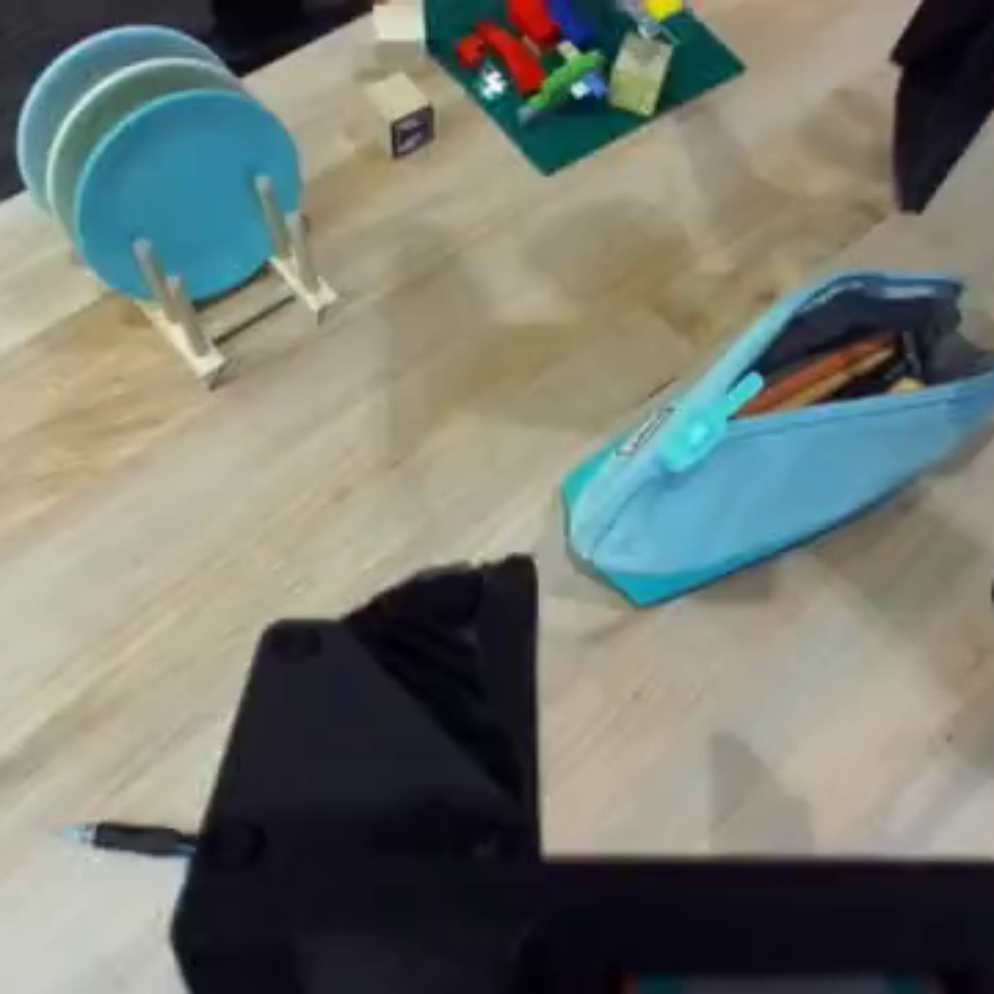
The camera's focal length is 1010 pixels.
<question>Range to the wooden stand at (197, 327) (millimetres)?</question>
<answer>about 495 mm</answer>
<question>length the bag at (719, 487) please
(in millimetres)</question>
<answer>about 231 mm</answer>
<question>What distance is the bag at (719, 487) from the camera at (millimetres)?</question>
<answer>about 433 mm</answer>
